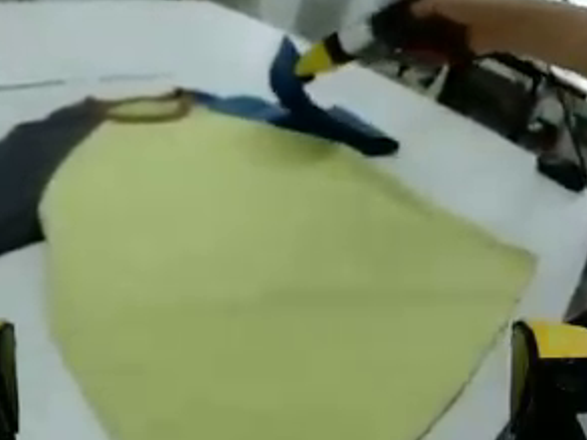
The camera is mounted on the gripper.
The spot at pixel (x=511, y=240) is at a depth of 15.7 inches.
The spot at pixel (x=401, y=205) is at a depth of 15.9 inches.
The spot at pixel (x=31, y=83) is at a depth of 17.4 inches.
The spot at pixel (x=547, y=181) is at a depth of 21.9 inches.
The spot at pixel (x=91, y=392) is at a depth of 7.3 inches.
